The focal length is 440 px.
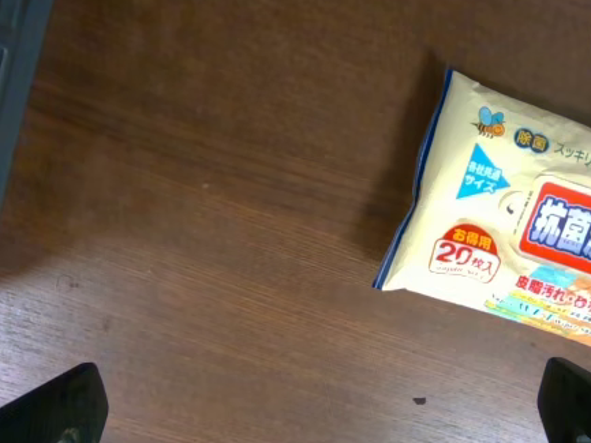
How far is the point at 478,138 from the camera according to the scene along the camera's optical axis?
0.815ft

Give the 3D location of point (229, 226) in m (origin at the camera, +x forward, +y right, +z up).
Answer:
(0.283, -0.041, -0.004)

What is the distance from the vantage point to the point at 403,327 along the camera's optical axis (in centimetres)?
28.4

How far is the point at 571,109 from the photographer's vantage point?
0.267 meters

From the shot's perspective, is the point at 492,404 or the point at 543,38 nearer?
the point at 543,38

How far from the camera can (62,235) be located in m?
0.288

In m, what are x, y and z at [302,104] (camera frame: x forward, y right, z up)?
(0.275, 0.005, 0.072)

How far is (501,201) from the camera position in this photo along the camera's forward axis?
0.816 feet

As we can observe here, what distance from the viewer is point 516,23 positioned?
265mm

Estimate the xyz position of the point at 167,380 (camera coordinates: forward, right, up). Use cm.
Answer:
(29.3, -8.3, -10.4)

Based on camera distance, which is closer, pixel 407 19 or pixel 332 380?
pixel 407 19

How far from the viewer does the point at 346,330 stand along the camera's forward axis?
285 millimetres

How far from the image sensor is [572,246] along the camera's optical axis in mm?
244

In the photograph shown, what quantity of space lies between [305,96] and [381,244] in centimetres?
10.4

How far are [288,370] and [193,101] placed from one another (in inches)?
7.12

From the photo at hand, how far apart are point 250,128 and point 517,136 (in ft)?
0.519

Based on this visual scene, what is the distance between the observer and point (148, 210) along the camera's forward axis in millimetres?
284

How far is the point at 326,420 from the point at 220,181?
0.171 m

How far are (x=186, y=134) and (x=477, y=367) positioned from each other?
240 millimetres

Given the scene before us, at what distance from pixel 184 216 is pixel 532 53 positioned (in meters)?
0.240
